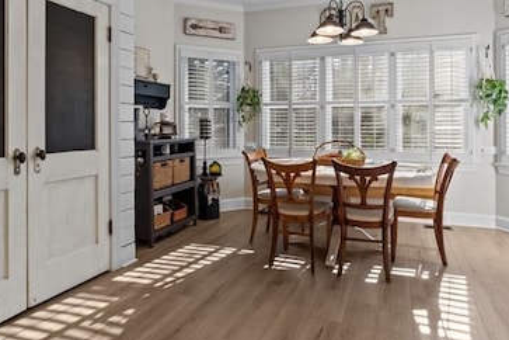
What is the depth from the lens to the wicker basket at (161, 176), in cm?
396.5
